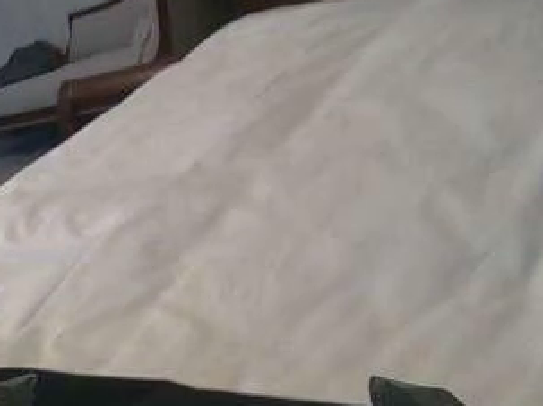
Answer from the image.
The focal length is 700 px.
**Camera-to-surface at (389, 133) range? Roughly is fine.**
roughly 71 centimetres

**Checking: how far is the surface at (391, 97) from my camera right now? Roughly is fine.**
roughly 82 centimetres

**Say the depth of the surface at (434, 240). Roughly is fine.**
roughly 52 centimetres

